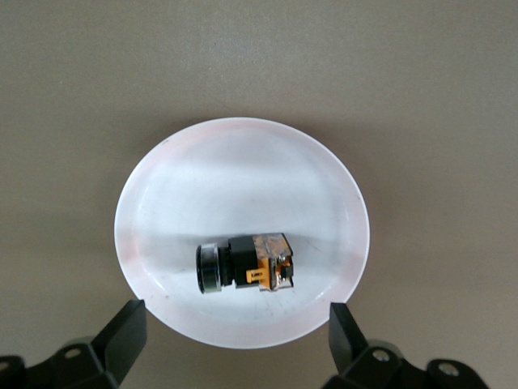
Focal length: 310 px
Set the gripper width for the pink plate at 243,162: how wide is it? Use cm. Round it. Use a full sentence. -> For the pink plate at 243,162, the width is 18 centimetres.
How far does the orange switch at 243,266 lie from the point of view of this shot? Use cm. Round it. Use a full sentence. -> The distance from the camera to the orange switch at 243,266 is 21 centimetres.
